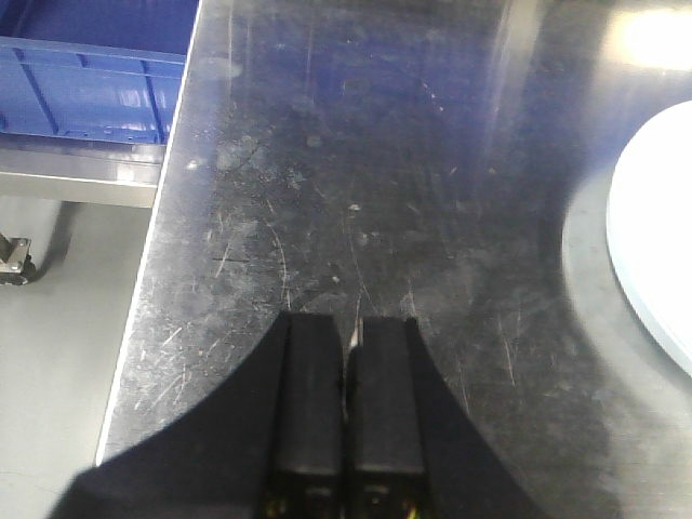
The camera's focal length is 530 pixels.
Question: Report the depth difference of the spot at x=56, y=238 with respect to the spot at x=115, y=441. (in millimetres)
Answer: 899 mm

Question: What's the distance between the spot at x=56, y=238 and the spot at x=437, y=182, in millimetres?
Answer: 1033 mm

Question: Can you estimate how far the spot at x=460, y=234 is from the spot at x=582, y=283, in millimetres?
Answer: 64 mm

